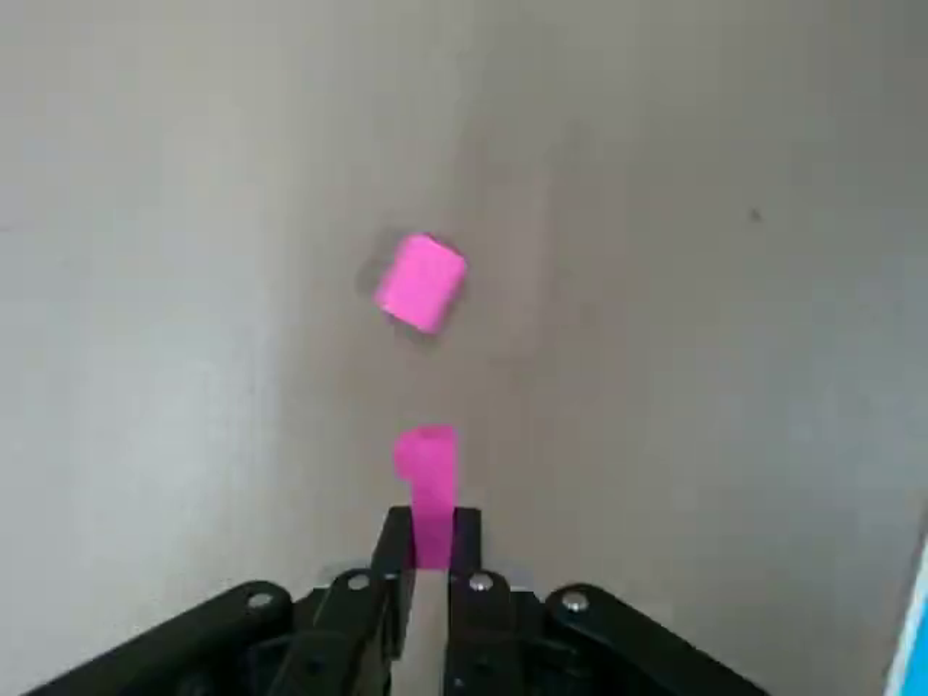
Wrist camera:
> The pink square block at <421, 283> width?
Approximately 2.6 cm.
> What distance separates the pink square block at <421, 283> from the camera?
Approximately 21.9 cm.
